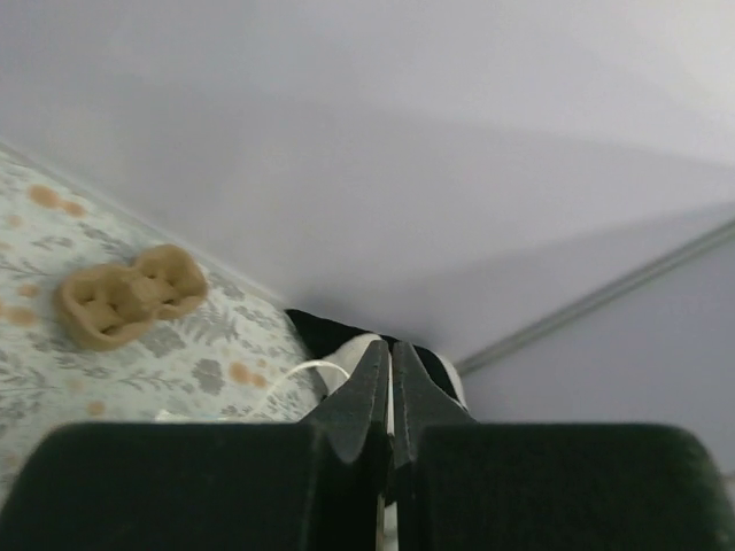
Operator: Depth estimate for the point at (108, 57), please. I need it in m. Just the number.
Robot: 0.661
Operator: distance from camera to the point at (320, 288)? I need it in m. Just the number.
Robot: 1.009
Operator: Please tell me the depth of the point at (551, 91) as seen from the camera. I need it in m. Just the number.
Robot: 0.722
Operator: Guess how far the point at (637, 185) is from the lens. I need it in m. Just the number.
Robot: 0.864
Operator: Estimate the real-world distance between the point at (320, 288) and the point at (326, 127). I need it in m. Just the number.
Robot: 0.360
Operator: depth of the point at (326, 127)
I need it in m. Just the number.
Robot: 0.750
